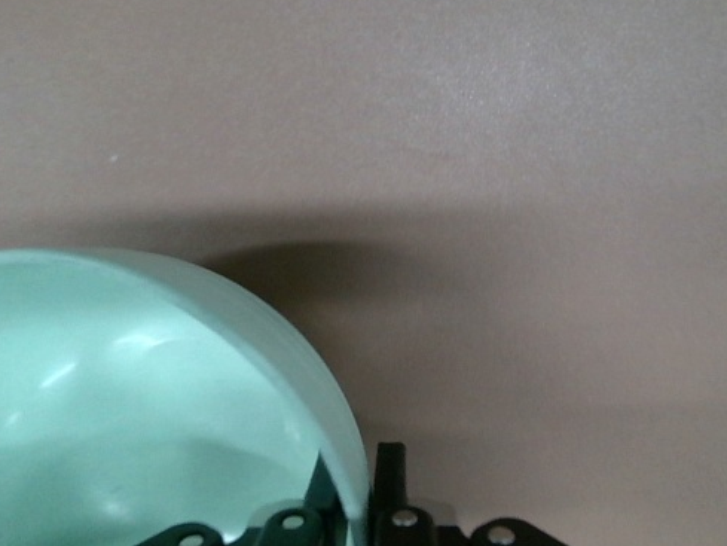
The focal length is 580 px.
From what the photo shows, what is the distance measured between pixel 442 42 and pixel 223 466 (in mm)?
147

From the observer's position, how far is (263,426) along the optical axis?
186 millimetres

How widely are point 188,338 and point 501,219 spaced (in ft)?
0.34

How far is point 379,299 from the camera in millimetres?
172

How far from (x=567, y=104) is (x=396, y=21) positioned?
0.172 feet

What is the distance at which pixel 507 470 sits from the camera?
176 mm

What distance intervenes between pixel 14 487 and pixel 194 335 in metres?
0.07

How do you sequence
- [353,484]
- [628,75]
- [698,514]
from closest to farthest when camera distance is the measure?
[353,484]
[628,75]
[698,514]

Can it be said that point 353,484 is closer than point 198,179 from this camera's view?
Yes

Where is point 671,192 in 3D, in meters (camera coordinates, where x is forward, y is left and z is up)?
(0.157, -0.088, 0.023)

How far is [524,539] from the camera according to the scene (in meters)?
0.11

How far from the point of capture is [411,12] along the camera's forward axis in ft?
0.51

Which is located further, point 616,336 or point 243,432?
point 243,432

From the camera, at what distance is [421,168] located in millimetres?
162

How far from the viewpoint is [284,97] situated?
16.1 cm

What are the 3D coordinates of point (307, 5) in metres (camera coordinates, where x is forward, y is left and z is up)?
(0.157, 0.015, 0.073)

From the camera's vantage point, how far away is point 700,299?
162 mm

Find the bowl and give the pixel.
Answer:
(116, 414)
